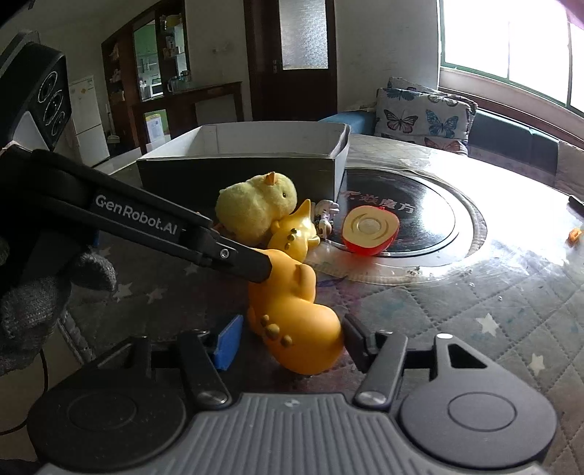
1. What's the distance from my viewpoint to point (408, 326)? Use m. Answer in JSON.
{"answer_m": 0.183}
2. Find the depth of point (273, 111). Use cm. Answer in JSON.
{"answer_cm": 236.9}
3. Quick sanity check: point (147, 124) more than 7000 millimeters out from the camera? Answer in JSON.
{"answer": false}
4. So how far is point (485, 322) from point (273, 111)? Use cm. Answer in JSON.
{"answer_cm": 264.1}
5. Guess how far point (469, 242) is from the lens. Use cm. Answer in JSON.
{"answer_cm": 26.3}
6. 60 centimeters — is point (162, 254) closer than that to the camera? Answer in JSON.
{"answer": true}
